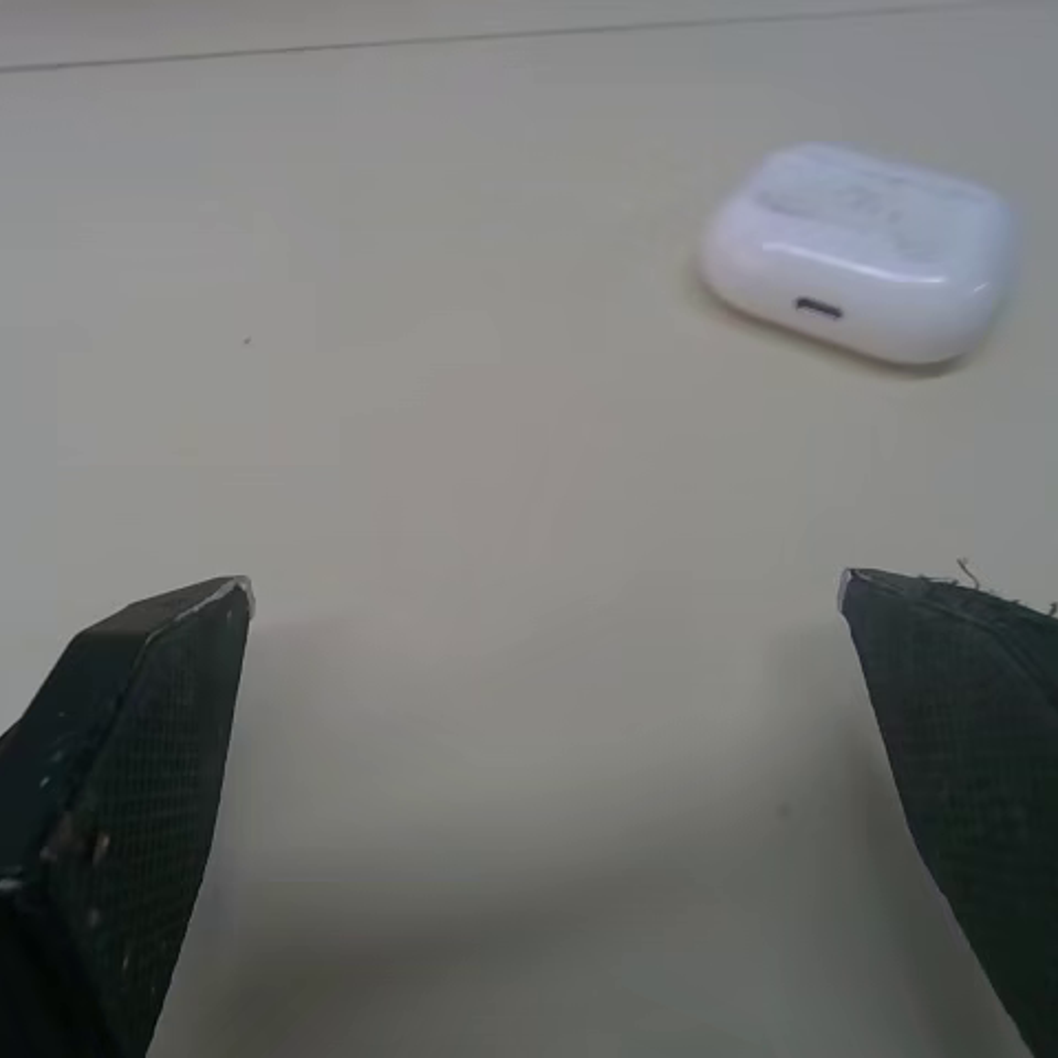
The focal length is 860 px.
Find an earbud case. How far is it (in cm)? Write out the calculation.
Position in the image: (856, 247)
Edges: (722, 204), (1007, 299)
Apparent span = √((1007 − 722)² + (299 − 204)²) = 300 px
Physical span ≈ 5.2 cm
Depth = focal length × physical span ÷ apparent span = 860 × 5.2 ÷ 300 = 14.9 cm
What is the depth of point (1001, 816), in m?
0.07
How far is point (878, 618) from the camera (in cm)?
9.4
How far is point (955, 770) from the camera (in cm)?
7.7
